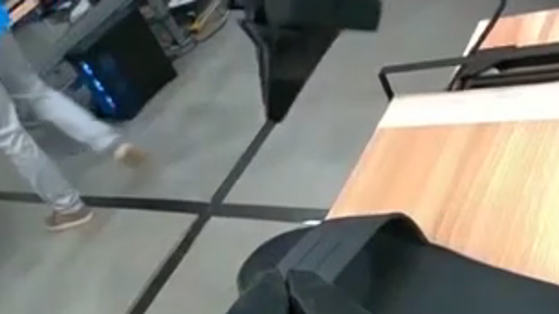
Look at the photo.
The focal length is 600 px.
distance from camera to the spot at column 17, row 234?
299.4 cm
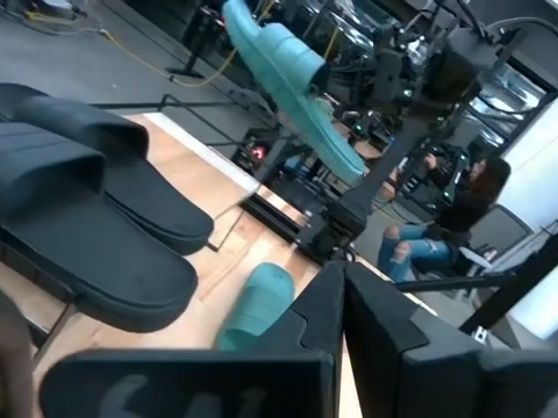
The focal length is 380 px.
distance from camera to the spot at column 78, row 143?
30.2 cm
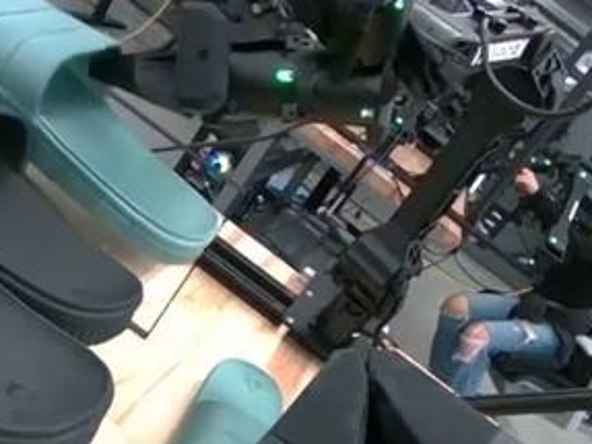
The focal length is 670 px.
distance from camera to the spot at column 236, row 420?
54.6 cm
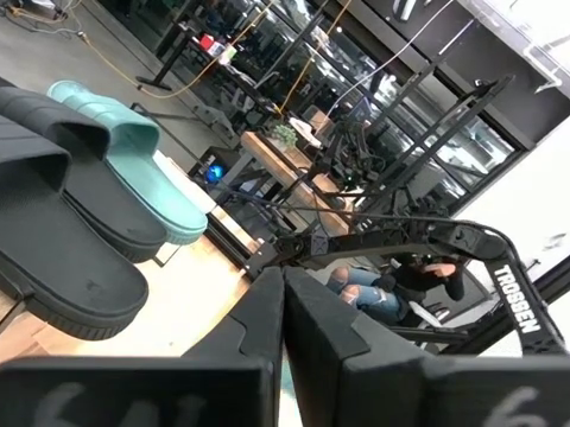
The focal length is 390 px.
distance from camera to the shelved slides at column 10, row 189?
26.9 cm
